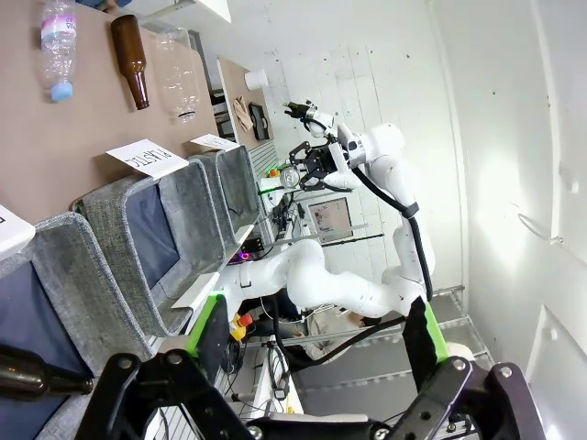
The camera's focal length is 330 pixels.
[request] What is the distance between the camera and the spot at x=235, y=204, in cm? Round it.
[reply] The spot at x=235, y=204 sits about 100cm away.
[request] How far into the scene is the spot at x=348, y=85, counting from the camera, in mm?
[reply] The spot at x=348, y=85 sits about 3212mm away.
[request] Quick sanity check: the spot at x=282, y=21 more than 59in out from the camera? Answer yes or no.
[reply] Yes
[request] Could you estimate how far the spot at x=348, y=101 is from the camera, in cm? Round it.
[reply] The spot at x=348, y=101 sits about 327cm away.
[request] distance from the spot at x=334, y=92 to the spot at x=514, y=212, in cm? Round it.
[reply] Roughly 211cm in a straight line.
